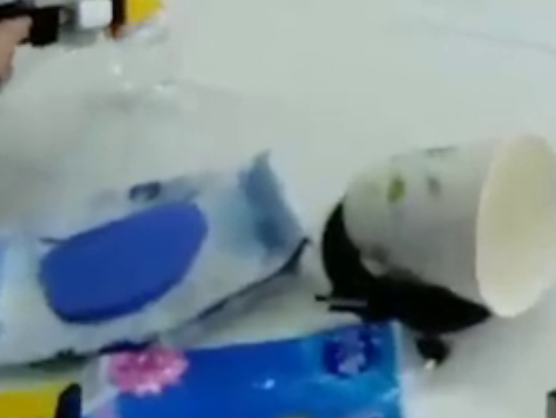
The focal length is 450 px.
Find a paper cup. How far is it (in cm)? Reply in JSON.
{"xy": [463, 219], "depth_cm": 14.3}
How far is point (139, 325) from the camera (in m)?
0.20
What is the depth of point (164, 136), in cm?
34.9
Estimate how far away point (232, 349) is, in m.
0.19
